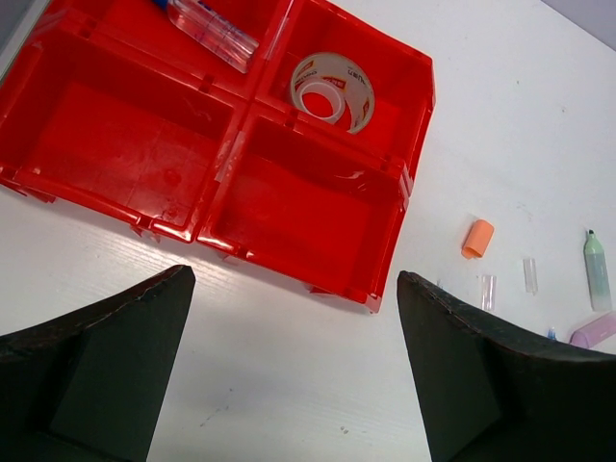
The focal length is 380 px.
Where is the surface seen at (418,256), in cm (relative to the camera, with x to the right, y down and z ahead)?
(12.0, 2.4, 41.2)

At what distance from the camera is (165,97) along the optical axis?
0.311 meters

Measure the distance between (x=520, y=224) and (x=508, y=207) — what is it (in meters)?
0.026

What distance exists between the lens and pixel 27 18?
0.334 m

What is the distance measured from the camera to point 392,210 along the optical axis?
0.361m

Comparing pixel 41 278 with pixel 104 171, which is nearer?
pixel 41 278

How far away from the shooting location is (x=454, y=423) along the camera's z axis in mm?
90

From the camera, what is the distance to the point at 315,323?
14.47 inches

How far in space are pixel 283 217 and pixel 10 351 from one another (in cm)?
31.0

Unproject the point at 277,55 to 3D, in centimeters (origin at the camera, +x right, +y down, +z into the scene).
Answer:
(-2.5, -14.7, 30.8)

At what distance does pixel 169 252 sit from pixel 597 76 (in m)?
0.631

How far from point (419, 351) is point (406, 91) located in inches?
13.53

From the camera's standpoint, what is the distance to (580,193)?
1.638ft

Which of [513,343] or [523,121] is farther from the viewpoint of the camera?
[523,121]

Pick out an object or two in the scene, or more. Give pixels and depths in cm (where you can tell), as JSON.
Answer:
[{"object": "tape roll", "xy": [332, 89], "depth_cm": 38.9}, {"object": "clear marker", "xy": [213, 28]}]

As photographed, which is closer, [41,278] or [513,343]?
[513,343]

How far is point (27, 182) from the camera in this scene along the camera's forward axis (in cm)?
24.8

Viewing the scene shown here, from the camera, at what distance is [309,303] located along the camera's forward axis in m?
0.369
